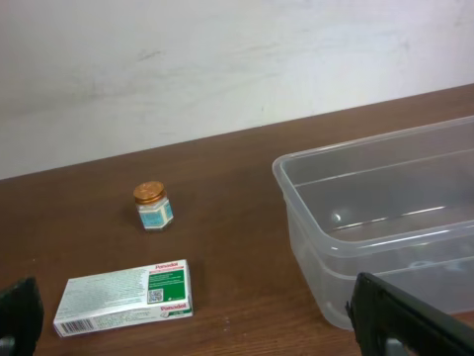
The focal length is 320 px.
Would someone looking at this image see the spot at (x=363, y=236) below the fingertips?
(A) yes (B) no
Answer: (B) no
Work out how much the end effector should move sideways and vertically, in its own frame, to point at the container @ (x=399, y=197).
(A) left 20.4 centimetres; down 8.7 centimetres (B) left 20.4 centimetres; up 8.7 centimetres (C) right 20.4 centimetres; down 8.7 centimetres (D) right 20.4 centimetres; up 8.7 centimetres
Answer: (C) right 20.4 centimetres; down 8.7 centimetres
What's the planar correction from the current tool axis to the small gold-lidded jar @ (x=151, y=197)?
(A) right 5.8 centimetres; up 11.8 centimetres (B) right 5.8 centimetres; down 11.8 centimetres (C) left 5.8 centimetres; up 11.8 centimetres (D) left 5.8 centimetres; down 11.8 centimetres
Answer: (D) left 5.8 centimetres; down 11.8 centimetres
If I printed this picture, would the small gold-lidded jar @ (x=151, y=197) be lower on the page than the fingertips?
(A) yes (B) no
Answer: (B) no
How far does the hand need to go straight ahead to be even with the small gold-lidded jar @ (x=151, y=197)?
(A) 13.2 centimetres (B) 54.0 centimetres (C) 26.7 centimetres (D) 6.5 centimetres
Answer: (C) 26.7 centimetres
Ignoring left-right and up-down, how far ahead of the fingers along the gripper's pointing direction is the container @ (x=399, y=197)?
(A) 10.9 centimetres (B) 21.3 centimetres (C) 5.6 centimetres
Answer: (B) 21.3 centimetres
